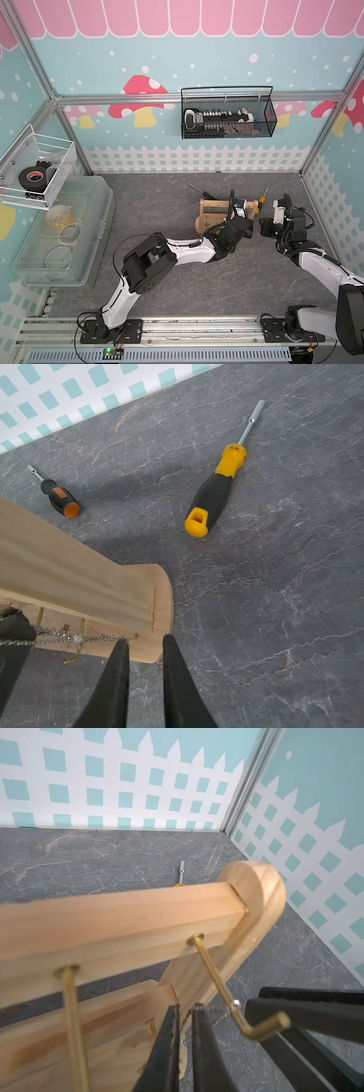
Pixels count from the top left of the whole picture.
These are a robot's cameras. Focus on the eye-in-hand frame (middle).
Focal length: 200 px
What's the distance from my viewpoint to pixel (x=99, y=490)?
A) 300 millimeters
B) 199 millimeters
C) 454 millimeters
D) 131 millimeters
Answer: A)
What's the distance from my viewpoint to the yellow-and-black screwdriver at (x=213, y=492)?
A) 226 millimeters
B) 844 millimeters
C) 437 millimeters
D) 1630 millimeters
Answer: A)
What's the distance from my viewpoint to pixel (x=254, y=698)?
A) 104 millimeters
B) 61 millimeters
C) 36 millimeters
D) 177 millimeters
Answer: D)
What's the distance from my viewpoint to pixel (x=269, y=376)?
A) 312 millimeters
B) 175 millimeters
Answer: A)
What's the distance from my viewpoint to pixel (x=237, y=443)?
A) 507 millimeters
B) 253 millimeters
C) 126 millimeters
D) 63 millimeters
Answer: B)
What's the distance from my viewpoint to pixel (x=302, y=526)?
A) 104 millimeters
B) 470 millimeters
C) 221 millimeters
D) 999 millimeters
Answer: C)
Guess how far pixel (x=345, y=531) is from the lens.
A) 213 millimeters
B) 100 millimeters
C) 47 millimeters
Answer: A)
